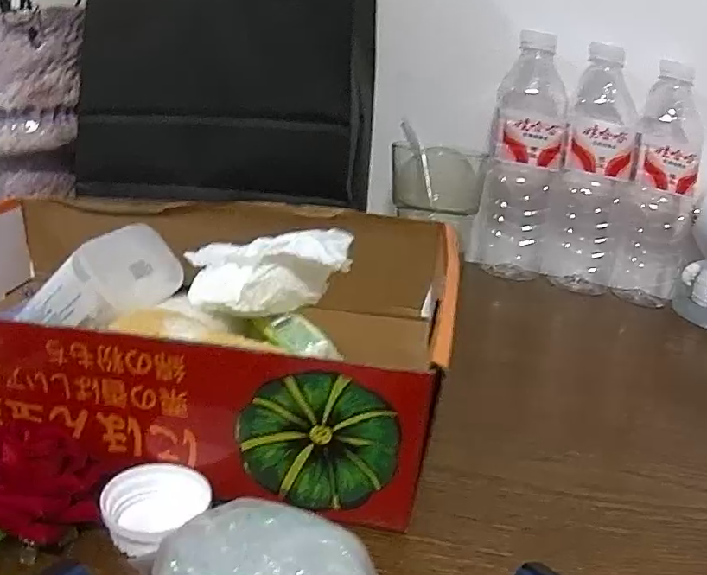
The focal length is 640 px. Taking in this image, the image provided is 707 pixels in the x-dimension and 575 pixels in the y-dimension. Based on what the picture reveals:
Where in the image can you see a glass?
[436,182]

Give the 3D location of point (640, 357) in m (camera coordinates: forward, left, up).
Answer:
(0.437, -0.211, -0.043)

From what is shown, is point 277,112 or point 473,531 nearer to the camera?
point 473,531

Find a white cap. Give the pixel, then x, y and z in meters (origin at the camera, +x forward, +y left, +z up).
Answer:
(156, 501), at (0.214, 0.071, -0.076)

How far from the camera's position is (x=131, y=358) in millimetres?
222

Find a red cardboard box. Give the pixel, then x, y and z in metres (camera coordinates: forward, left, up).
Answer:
(129, 389), at (0.228, 0.084, -0.036)

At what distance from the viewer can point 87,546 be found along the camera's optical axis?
20.8 centimetres

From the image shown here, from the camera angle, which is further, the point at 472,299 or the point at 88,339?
the point at 472,299

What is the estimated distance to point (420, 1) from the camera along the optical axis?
569mm

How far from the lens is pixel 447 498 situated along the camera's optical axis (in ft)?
0.851

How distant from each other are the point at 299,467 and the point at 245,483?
2.5 centimetres

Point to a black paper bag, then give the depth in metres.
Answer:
[228,69], 0.513 metres

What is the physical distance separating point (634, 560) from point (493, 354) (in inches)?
7.82

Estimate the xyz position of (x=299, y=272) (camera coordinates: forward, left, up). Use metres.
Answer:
(0.287, 0.024, 0.007)

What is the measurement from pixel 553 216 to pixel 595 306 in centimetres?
8.8

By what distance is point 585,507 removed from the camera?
0.259 metres

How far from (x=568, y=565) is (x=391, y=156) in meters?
0.460

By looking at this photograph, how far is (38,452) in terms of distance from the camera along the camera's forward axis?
0.208 m

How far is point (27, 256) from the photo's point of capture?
0.471m

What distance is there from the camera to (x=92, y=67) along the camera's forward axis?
0.530m

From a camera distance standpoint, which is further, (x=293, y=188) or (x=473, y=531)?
(x=293, y=188)
